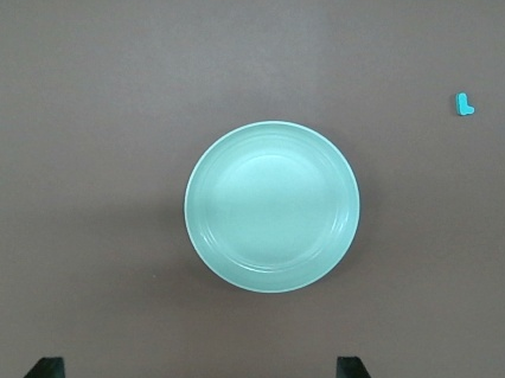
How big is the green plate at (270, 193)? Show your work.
Actual span ≈ 19.8 cm
Opposite edges: (184, 206), (358, 206)
Span in pixels = 358 − 184 = 174 px
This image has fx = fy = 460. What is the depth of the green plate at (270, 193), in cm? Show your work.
Depth = focal length × actual span ÷ span in pixels = 460 × 19.8 ÷ 174 = 52.3 cm
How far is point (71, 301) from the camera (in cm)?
56.4
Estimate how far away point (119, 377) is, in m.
0.579
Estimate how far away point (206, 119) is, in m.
0.532
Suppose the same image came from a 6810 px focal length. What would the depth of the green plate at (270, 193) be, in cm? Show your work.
Depth = focal length × actual span ÷ span in pixels = 6810 × 19.8 ÷ 174 = 774.9 cm
